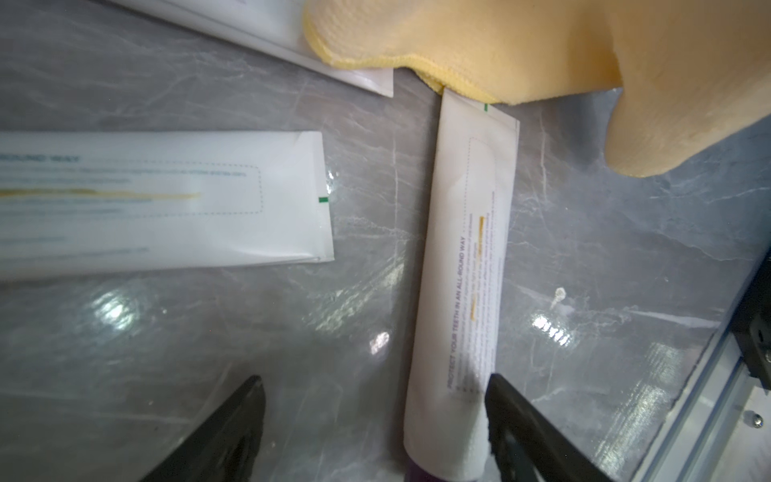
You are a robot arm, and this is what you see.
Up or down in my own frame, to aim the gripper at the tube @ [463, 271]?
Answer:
up
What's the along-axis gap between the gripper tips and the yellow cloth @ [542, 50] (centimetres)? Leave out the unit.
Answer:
7.6
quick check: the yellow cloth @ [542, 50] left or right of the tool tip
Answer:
right
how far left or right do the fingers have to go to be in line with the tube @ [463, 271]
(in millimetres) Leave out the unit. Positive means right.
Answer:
36
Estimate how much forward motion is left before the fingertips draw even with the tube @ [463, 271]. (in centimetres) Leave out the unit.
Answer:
3.3
